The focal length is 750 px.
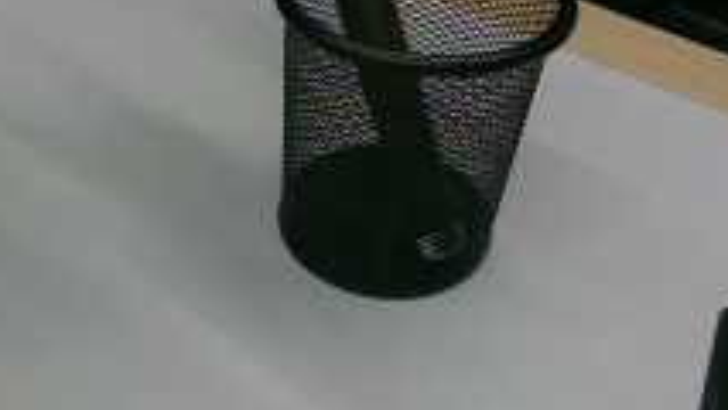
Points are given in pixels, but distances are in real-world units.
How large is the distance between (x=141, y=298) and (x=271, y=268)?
5.0 cm

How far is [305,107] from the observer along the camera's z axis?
0.778 feet

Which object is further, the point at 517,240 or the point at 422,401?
the point at 517,240

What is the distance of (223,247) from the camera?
11.11 inches

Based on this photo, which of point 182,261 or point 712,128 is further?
point 712,128

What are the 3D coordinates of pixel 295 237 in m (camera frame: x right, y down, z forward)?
(-0.026, 0.012, 0.277)

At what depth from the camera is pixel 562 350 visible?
0.262 m

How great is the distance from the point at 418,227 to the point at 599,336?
7.6 cm

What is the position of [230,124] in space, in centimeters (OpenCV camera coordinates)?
(-6.1, -3.6, 34.0)

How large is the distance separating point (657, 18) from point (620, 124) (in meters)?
1.503

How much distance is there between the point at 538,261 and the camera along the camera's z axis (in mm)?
294

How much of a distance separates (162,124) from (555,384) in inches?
7.92

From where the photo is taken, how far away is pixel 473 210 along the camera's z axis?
25.9 centimetres

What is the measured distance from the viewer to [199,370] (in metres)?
0.239

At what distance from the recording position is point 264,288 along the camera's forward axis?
26.9 cm

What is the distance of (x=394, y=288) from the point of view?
269mm

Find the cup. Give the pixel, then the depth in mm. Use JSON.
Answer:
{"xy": [415, 114], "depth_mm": 220}

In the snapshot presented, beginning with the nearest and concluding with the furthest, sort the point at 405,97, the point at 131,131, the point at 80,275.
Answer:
the point at 405,97 < the point at 80,275 < the point at 131,131
